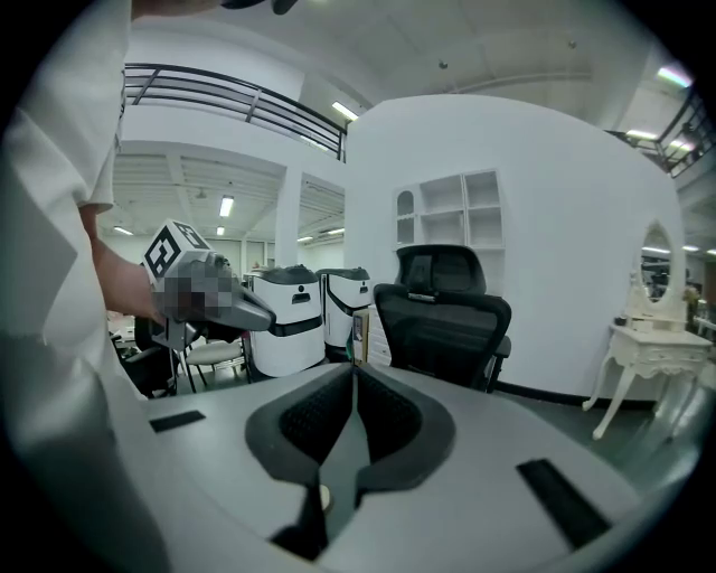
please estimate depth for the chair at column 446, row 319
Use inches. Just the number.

20.0

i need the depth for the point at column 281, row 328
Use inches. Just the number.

45.7

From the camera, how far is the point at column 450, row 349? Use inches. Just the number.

20.7

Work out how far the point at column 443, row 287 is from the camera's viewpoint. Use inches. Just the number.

20.5

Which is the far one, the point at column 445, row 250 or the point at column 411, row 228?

point at column 411, row 228

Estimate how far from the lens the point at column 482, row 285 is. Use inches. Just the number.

18.3

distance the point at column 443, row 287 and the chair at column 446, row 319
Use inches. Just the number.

4.2

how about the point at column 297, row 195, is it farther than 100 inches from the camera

no

